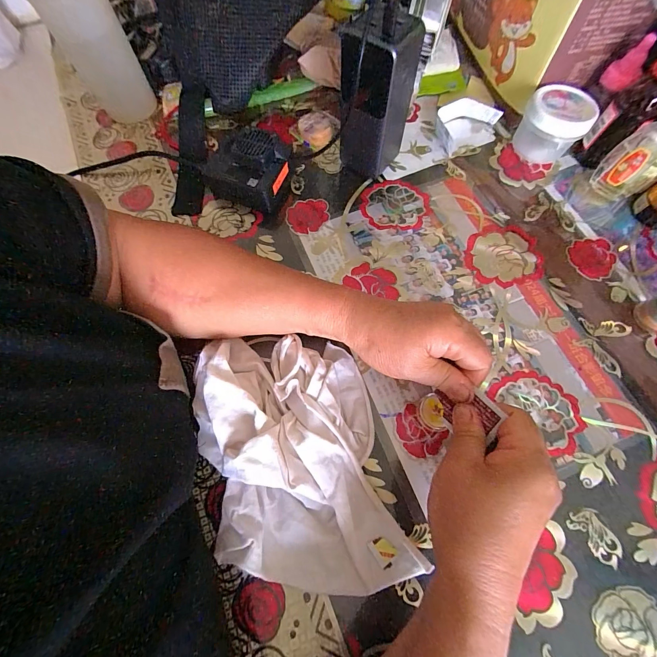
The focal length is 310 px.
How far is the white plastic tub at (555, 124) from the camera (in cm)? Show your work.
Edge pixels: (577, 88), (527, 162)
Real span ≈ 9.9 cm
Span in the image = √((577 - 527)² + (162 - 88)²) = 89 px
Depth = focal length × real span / span in the image = 310 × 9.9 / 89 = 34.5 cm
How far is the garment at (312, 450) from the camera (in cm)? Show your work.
Edge pixels: (296, 335), (296, 588)
Real span ≈ 19.3 cm
Span in the image = 588 - 335 = 253 px
Depth = focal length × real span / span in the image = 310 × 19.3 / 253 = 23.6 cm
